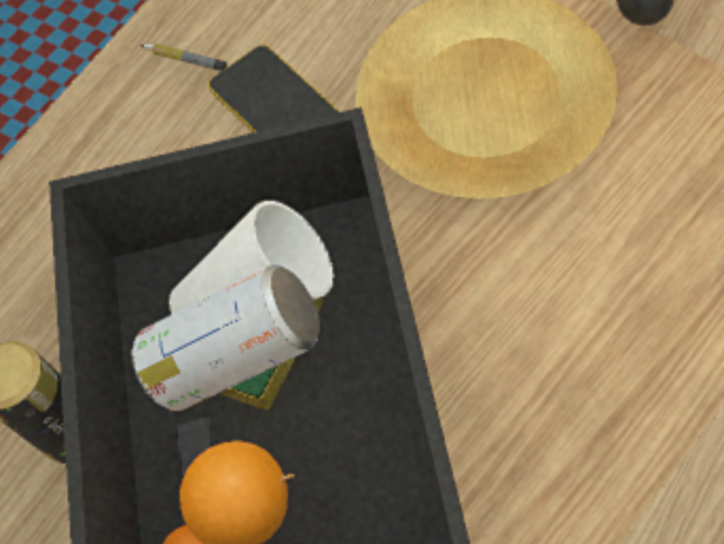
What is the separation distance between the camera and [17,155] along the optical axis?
1064mm

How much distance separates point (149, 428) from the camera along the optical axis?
903mm

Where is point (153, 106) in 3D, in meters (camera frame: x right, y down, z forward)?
(-0.204, -0.163, 1.068)

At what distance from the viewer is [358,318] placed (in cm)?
92.0

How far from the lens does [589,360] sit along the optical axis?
2.856 ft

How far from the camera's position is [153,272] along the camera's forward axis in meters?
0.974

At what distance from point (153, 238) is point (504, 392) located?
13.58 inches

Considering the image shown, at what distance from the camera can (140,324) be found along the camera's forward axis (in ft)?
3.117

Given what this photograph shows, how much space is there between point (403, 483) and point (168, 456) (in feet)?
0.640

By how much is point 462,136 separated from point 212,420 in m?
0.344

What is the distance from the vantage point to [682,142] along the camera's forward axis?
0.955m

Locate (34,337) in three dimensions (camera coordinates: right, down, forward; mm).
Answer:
(-284, 57, 965)

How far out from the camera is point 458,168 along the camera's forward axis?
38.09 inches

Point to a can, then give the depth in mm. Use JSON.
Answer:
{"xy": [22, 394], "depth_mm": 789}
